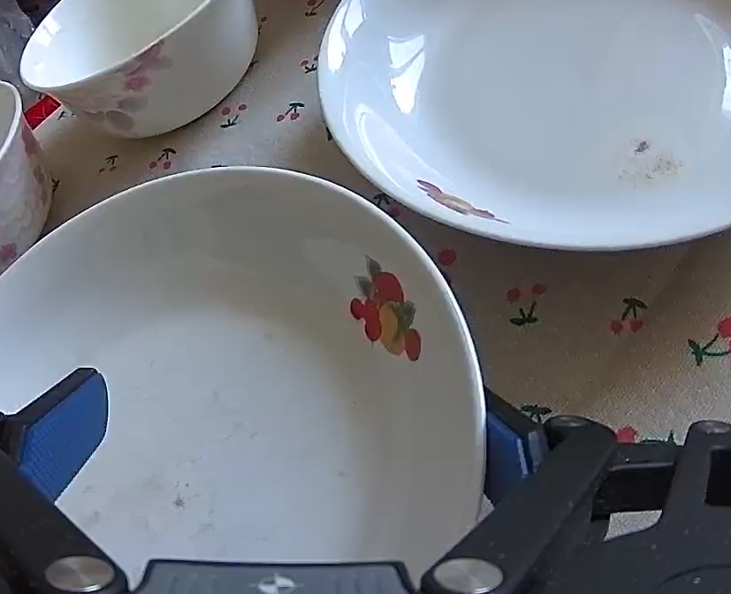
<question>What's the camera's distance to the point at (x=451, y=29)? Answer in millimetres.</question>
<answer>236 millimetres</answer>
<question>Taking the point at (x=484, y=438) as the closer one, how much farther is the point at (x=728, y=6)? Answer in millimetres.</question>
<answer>82 millimetres</answer>
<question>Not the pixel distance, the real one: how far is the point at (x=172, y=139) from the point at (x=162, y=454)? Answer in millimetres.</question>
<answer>144 millimetres</answer>
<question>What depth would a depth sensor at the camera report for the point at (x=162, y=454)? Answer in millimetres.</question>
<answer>178 millimetres</answer>
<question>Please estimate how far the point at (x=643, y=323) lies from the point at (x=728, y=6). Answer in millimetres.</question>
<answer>128 millimetres</answer>
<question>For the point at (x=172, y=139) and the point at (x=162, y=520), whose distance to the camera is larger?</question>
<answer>the point at (x=172, y=139)</answer>
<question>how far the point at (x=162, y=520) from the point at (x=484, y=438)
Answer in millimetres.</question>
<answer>99 millimetres</answer>
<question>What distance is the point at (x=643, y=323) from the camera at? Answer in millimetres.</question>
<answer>162 millimetres</answer>
